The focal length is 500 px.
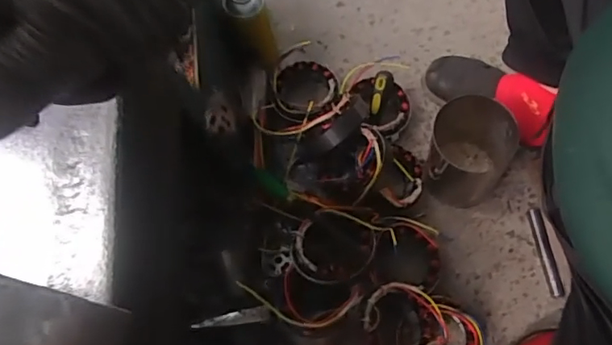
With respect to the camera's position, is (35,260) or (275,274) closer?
(35,260)

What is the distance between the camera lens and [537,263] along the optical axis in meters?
0.741

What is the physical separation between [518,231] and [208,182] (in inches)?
18.78

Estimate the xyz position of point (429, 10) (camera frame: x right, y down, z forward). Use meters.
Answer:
(0.246, -0.318, 0.962)

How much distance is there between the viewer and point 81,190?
397 millimetres

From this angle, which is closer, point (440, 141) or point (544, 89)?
point (544, 89)

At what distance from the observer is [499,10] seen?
93.5cm

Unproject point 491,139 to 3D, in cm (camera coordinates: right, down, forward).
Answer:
(30.8, -5.5, 78.9)

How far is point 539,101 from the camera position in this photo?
0.721m

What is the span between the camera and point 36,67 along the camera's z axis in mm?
213

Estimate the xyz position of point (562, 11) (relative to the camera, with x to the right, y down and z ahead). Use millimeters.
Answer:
(329, -207, 595)

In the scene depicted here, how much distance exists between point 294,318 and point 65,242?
0.367 m

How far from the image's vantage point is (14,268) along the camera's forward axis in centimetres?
38.3

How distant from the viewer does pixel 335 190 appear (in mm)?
745

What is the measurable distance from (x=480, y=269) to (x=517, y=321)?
0.093m

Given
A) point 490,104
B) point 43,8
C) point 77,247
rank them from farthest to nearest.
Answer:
point 490,104 > point 77,247 > point 43,8

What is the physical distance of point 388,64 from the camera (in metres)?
0.868

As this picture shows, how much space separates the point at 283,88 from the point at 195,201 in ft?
0.990

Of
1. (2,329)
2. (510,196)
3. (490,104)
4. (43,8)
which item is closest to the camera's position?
(43,8)

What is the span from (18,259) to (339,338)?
1.331ft

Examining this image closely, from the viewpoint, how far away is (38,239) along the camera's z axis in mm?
389

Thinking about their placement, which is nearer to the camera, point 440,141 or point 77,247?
point 77,247
